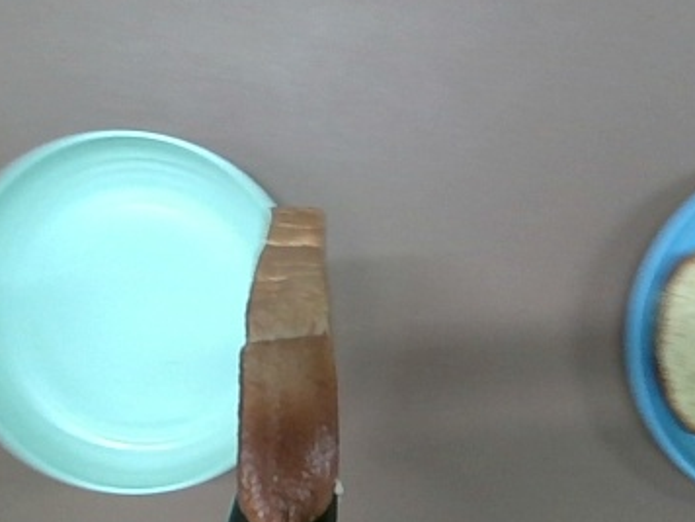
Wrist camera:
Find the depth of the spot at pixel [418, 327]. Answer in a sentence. The camera depth at the spot at pixel [418, 327] is 42.4 cm.
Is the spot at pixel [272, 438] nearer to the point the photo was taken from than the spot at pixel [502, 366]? yes
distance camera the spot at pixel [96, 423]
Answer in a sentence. The camera sees the spot at pixel [96, 423] at a depth of 42.9 cm.
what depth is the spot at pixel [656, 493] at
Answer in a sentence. The camera is separated from the spot at pixel [656, 493] by 43.2 cm.
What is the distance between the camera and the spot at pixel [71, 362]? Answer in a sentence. The image puts the spot at pixel [71, 362] at a depth of 42.6 cm.
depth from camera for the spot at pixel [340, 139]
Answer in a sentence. In camera coordinates, the spot at pixel [340, 139] has a depth of 41.3 cm.
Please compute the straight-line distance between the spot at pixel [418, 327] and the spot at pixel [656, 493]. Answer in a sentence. The distance of the spot at pixel [418, 327] from the spot at pixel [656, 493] is about 16.5 cm.
